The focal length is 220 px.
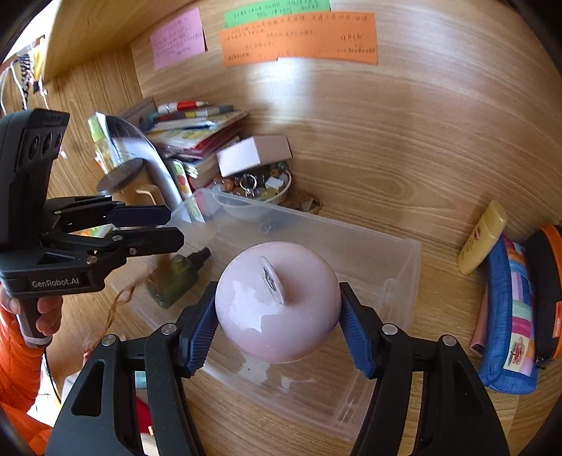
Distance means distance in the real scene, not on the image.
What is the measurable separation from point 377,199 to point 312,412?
10.44 inches

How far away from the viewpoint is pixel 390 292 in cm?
19.8

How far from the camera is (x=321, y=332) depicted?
8.5 cm

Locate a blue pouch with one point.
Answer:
[509,315]

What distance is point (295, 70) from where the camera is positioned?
0.21 meters

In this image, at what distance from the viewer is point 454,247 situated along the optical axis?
23.9 cm

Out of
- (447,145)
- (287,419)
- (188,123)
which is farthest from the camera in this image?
(188,123)

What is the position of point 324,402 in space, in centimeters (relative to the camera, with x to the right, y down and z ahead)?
(4.2, 15.1, 14.8)

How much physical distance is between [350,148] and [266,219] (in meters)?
0.14

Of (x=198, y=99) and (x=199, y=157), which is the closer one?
(x=199, y=157)

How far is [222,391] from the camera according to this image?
0.16m

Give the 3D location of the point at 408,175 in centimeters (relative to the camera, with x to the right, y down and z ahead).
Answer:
(16.1, -7.2, 22.7)

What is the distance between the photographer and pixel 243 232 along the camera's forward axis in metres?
0.30

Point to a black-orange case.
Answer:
(548, 281)

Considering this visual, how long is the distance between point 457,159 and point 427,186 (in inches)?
2.20

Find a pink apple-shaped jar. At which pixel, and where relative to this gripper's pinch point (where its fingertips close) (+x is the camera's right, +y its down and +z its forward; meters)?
[277, 301], offset (-0.001, -0.010, -0.045)

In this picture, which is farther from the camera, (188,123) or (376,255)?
(188,123)

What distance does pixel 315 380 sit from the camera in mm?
165

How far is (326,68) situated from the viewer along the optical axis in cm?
19.1

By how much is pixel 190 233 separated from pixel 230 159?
0.432 ft

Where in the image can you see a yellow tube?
[483,238]
